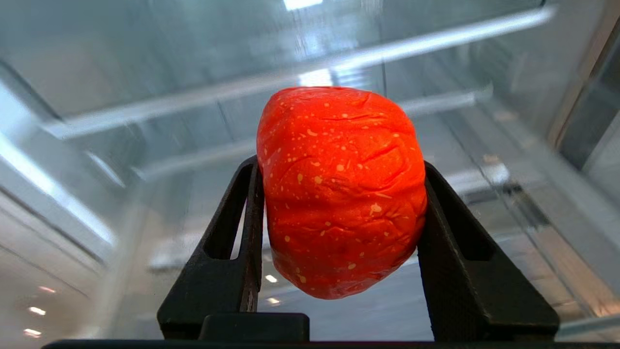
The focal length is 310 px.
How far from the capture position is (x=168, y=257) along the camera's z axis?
0.390 metres

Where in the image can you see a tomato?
[341,188]
